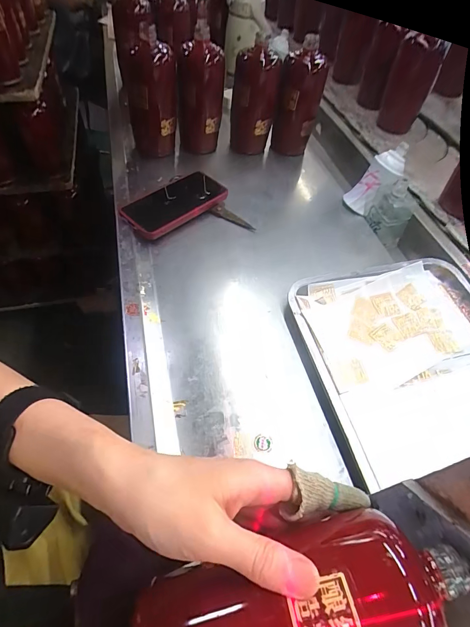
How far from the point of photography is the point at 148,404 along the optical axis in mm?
356

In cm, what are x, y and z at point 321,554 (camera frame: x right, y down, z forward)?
(5.1, 14.2, 20.1)

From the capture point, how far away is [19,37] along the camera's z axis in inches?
29.28

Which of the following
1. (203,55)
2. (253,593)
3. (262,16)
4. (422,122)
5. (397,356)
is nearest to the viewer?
(253,593)

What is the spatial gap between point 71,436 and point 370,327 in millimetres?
364

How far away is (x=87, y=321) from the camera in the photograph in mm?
1211

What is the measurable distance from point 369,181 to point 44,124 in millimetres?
704

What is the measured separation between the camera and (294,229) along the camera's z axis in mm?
626

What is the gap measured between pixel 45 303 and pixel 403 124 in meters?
1.145

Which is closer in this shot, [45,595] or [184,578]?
[184,578]

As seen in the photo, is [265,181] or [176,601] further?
[265,181]

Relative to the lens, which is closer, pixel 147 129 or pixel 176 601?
pixel 176 601

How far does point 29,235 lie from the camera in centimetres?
96.3

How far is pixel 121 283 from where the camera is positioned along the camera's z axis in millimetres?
450

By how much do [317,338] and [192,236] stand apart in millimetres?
245

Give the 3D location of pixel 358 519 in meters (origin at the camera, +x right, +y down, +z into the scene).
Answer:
(0.077, 0.128, 0.213)

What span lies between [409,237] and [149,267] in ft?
1.446

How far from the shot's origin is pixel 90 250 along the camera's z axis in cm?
102.9

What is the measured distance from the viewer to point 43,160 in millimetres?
806

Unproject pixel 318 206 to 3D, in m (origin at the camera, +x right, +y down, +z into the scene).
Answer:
(0.162, -0.206, 0.661)

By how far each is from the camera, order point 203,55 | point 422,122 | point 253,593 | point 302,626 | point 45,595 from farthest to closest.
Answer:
point 422,122
point 203,55
point 45,595
point 253,593
point 302,626

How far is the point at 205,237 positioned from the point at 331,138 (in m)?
0.533

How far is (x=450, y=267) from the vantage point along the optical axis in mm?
496
